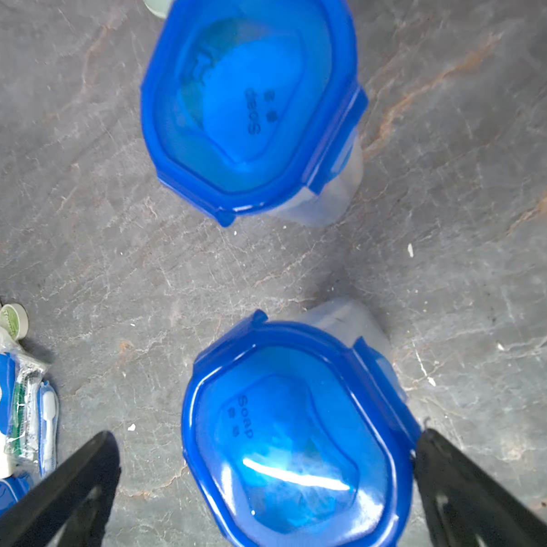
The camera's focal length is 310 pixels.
**Question:** Range to the blue lid near (255, 99) in inches? Tell me briefly.
**Answer:** Close to 4.2 in.

**Question:** How much further along its pointing direction must the tool tip go to reach the level of the container near (301, 430) in inches? Tell me briefly.
**Answer:** Still 0.3 in.

**Question:** To get my fingers lined up with the container near (301, 430), which way and how far do I move sideways in inches? Tell me briefly.
**Answer:** Something like 0.4 in to the right.

**Question:** By how much, and which way, is the blue lid near (255, 99) off to the side of the gripper in inches? Tell me briefly.
**Answer:** Best guess: 0.2 in to the left.

**Question:** In the wrist camera, up or down from the end effector centerline, how far is the blue lid near (255, 99) in inches? Tell me briefly.
**Answer:** About 3.6 in up.

